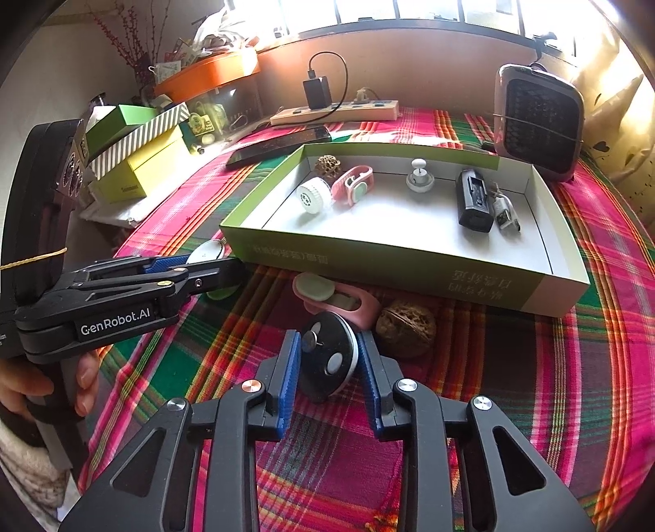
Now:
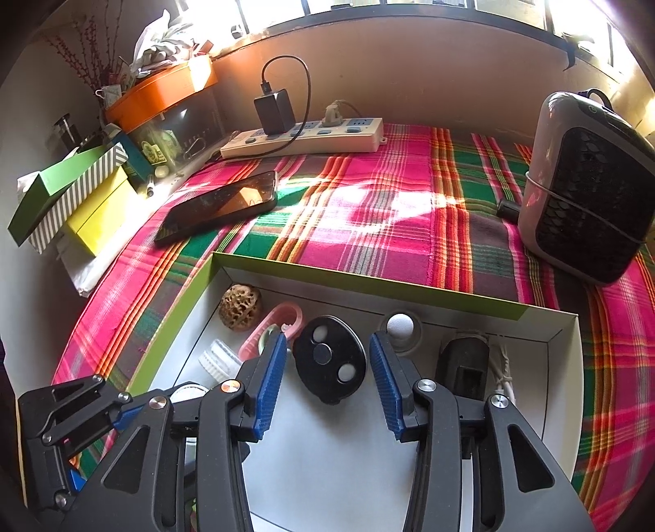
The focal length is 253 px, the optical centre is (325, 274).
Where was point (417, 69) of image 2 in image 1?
[423, 68]
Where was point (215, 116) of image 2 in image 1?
[256, 99]
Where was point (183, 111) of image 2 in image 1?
[232, 91]
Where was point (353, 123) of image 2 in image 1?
[378, 102]
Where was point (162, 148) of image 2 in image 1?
[212, 118]
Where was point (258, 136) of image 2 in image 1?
[303, 110]
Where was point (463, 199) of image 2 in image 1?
[458, 141]
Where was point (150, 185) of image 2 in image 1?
[199, 147]
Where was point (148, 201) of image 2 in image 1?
[200, 156]
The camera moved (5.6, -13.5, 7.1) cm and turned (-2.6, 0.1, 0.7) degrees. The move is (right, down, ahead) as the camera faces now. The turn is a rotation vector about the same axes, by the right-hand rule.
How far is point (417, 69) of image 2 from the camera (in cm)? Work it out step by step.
In image 1: (423, 68)
Lens distortion: too large to triangulate
Depth by eye: about 28.3 cm
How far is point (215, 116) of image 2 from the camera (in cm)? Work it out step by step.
In image 1: (256, 99)
Lens distortion: too large to triangulate
Depth by eye: about 44.8 cm
